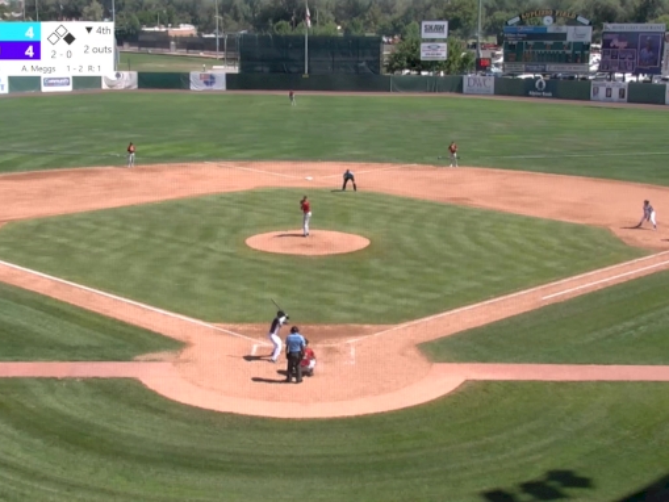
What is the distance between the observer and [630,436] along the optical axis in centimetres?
1654

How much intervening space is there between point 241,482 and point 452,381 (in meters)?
6.18

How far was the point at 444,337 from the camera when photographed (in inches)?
891

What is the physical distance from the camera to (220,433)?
16.6 meters

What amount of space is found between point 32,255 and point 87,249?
186cm

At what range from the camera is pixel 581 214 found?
3892 cm

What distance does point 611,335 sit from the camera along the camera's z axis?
22882 mm

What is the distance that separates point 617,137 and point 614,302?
139 feet

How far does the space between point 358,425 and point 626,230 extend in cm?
2181

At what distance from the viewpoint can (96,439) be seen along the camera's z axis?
53.2 ft

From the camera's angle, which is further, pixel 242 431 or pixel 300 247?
pixel 300 247

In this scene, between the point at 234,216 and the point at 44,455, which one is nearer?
the point at 44,455

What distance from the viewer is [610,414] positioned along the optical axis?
1760cm

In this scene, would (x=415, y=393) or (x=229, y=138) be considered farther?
(x=229, y=138)

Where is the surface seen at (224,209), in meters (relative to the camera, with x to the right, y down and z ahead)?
(-4.50, -1.69, 38.86)

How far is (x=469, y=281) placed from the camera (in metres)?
27.9

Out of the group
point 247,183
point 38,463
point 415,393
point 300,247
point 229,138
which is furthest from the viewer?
point 229,138

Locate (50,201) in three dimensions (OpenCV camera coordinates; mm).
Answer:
(-12187, -2116, 40876)

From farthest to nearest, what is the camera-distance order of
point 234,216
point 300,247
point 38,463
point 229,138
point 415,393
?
point 229,138 > point 234,216 > point 300,247 > point 415,393 > point 38,463

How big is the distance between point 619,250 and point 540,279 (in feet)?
17.8

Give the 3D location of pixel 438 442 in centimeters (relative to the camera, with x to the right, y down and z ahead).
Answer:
(177, 325, 1627)

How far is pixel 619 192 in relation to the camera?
147ft

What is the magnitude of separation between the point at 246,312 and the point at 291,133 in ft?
141
